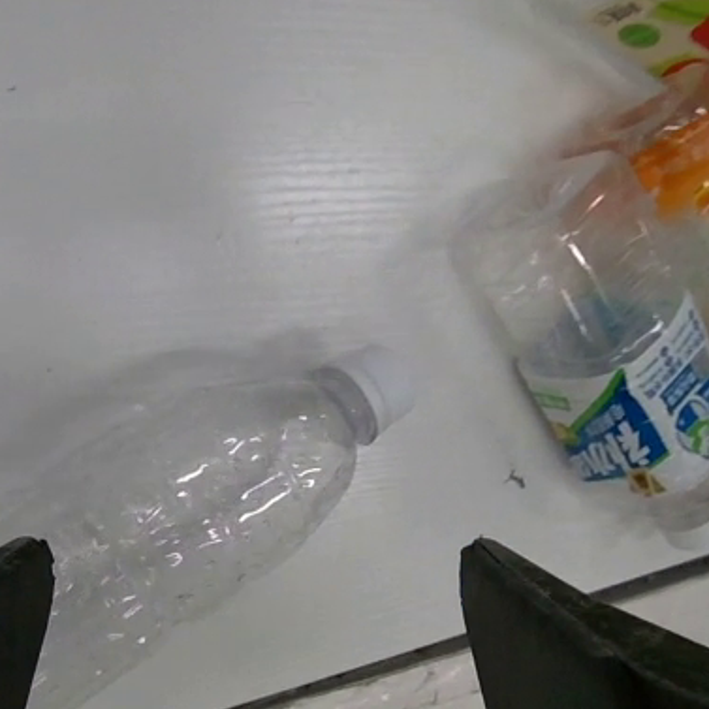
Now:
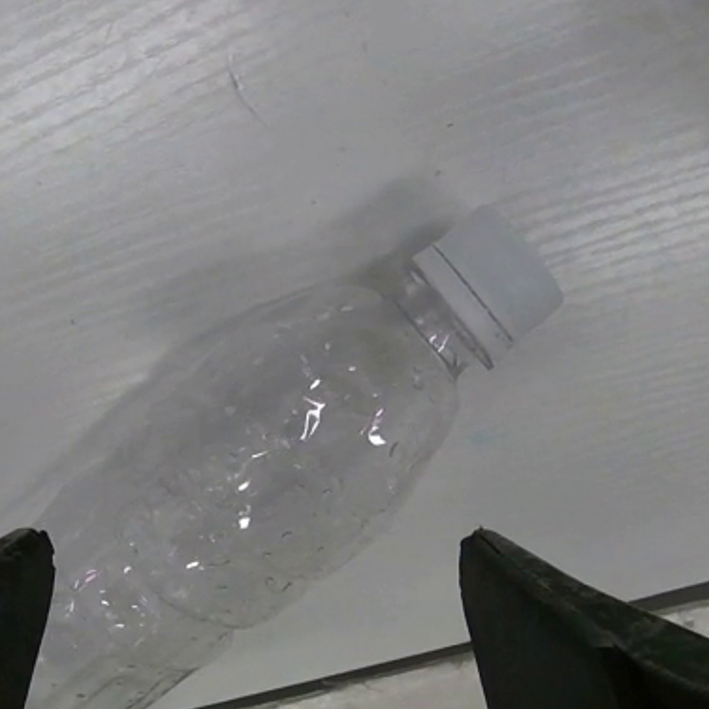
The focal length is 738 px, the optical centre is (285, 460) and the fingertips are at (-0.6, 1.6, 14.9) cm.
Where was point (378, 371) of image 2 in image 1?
[317, 428]
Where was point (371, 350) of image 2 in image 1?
[313, 414]
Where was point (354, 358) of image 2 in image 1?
[307, 415]
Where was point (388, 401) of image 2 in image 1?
[325, 448]
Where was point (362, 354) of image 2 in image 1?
[311, 413]
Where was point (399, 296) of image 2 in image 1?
[323, 386]
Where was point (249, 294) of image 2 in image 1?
[199, 372]
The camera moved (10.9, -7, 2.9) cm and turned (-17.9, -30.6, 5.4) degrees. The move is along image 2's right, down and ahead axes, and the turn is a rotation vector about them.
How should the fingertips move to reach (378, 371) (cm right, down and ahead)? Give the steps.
Match in image 1: (317, 428)
Lens distortion: small
With the camera's turn undone = (317, 428) rotated by (17.9, 30.6, -5.4) degrees = (772, 121)
Shift in x = 772 − 378 = 394 px
Pixels from centre = 772 − 285 = 487 px
Depth = (focal length × move right − pixels from centre × move ahead) ÷ shift = (738 × 10.9 − 487 × 2.9) ÷ 394 = (8044.2 − 1412.3) ÷ 394 = 6631.9 ÷ 394 = 16.8 cm
Right of the camera = (x − centre x) × depth ÷ focal length = (378 − 285) × 16.8 ÷ 738 = 2.1 cm
Down from the camera = (y − centre y) × depth ÷ focal length = (371 − 460) × 16.8 ÷ 738 = -2.0 cm
From the fingertips = (right, down, depth) − fingertips = (2.1, -2.0, 16.8) − (-0.6, 1.6, 14.9) = (2.7, -3.6, 1.9) cm
Between the fingers? no
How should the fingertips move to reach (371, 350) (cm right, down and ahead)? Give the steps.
Match in image 1: (313, 414)
Lens distortion: small
With the camera's turn undone = (313, 414) rotated by (17.9, 30.6, -5.4) degrees = (766, 103)
Shift in x = 766 − 371 = 395 px
Pixels from centre = 766 − 285 = 481 px
Depth = (focal length × move right − pixels from centre × move ahead) ÷ shift = (738 × 10.9 − 481 × 2.9) ÷ 395 = (8044.2 − 1394.9) ÷ 395 = 6649.3 ÷ 395 = 16.8 cm
Right of the camera = (x − centre x) × depth ÷ focal length = (371 − 285) × 16.8 ÷ 738 = 2.0 cm
Down from the camera = (y − centre y) × depth ÷ focal length = (350 − 460) × 16.8 ÷ 738 = -2.5 cm
From the fingertips = (right, down, depth) − fingertips = (2.0, -2.5, 16.8) − (-0.6, 1.6, 14.9) = (2.6, -4.1, 1.9) cm
Between the fingers? no
